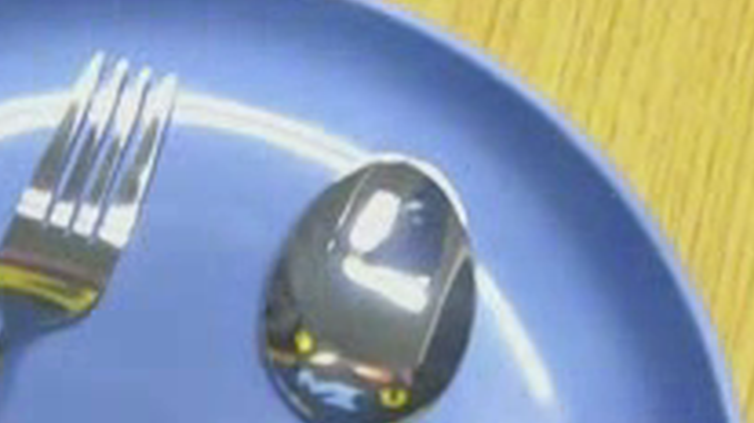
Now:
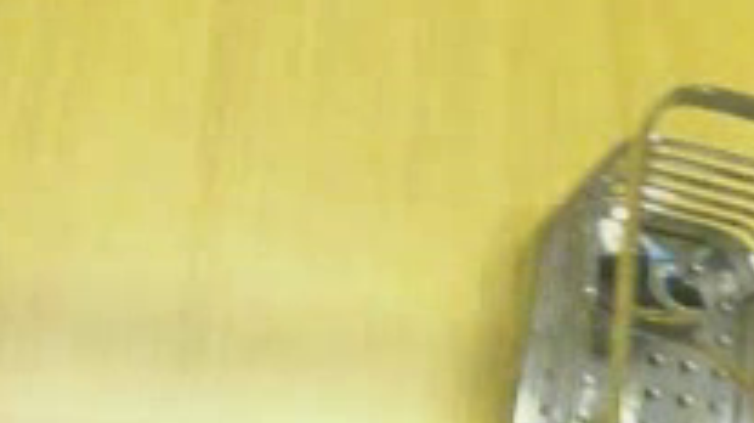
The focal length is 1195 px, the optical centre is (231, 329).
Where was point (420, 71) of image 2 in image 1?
out of view
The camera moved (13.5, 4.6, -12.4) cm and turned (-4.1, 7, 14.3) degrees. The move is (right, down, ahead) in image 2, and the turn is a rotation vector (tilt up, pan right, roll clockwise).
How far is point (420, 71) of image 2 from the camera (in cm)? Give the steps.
Match in image 1: out of view, so can't triangulate
Estimated depth ≈ 36.4 cm
